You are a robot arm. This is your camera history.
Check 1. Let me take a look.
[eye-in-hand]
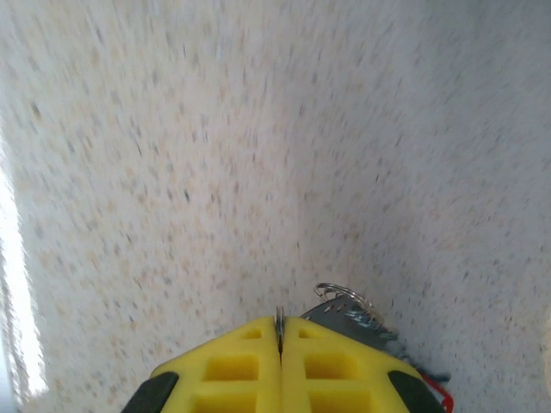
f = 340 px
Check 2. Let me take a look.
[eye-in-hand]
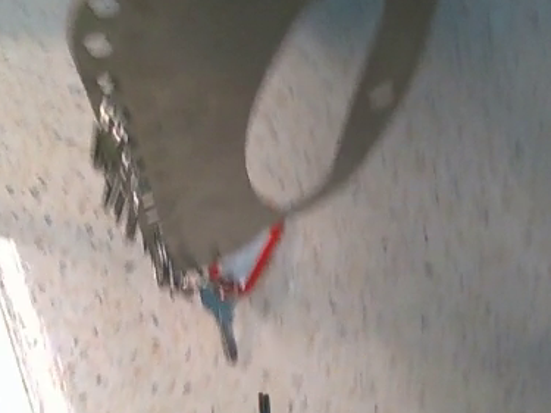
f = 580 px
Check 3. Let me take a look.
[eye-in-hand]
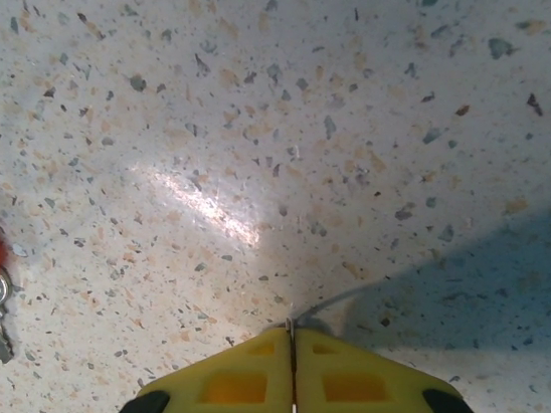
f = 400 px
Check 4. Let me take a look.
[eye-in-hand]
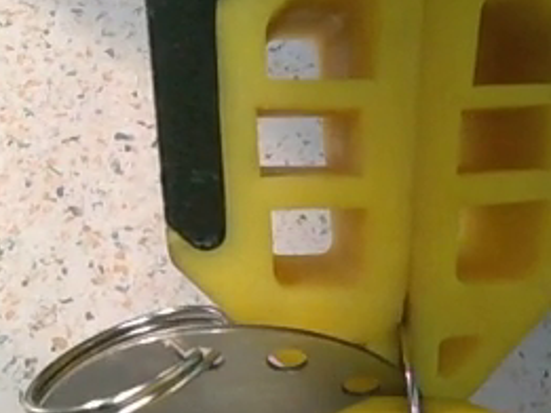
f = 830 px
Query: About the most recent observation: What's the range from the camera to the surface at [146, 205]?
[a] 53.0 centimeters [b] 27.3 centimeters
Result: [b]
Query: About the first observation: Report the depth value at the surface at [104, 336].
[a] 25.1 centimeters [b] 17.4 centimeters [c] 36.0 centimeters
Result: [b]
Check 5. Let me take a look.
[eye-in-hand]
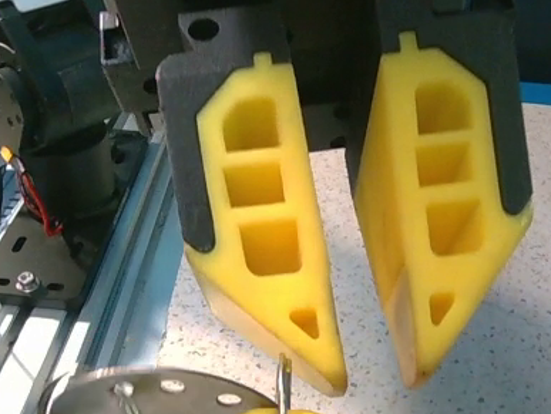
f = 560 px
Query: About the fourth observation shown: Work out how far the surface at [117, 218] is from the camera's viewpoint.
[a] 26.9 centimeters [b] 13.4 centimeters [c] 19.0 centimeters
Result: [a]
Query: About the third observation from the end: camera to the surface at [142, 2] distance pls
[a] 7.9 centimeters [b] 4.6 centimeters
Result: [a]
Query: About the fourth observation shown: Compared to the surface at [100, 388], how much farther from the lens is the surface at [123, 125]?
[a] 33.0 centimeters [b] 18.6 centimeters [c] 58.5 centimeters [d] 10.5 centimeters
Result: [b]
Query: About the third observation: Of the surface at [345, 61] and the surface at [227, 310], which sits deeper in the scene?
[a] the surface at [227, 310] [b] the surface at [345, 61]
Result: [a]
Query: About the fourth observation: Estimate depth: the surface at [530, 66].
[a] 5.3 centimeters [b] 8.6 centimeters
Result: [b]
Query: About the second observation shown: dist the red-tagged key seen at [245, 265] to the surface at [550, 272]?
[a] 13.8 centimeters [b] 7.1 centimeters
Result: [a]
